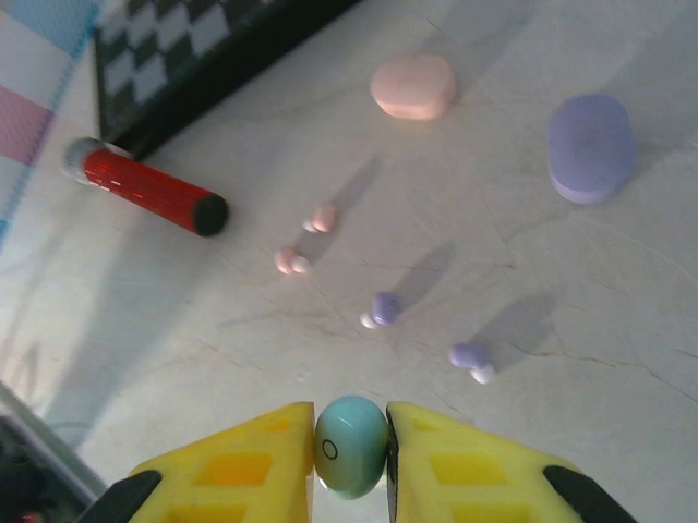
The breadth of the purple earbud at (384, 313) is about 2 cm.
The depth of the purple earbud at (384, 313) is 28 cm.
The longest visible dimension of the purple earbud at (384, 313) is 3 cm.
